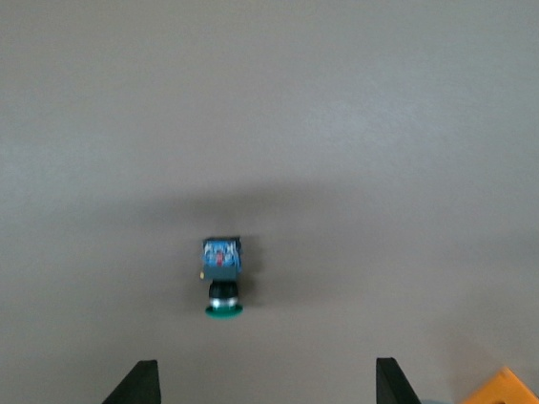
Tell me the sideways distance I'd have to cover to line up with the button near (x=223, y=278). Answer in cm. Answer in JSON. Count right as positive. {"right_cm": -5.3}
How far forward of the tool tip is the button near (x=223, y=278), along the tool axis, in cm? Answer in JSON. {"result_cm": 18.9}
